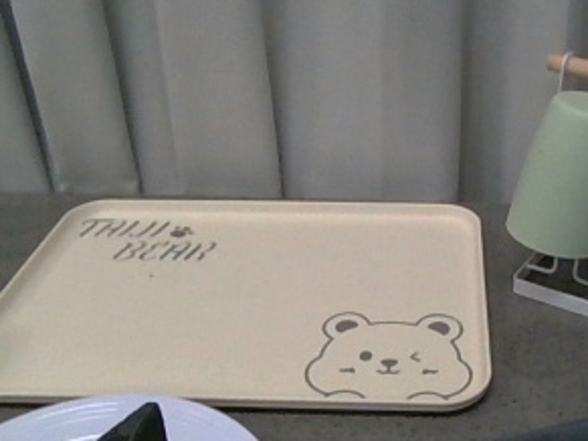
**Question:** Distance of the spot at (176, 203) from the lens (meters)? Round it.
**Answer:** 0.81 meters

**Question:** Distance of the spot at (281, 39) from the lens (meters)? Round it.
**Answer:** 0.75 meters

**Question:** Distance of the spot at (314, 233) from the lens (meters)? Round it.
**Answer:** 0.75 meters

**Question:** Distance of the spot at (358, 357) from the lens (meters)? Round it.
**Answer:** 0.59 meters

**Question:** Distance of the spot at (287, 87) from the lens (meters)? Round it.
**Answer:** 0.77 meters

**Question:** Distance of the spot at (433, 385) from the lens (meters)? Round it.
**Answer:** 0.55 meters

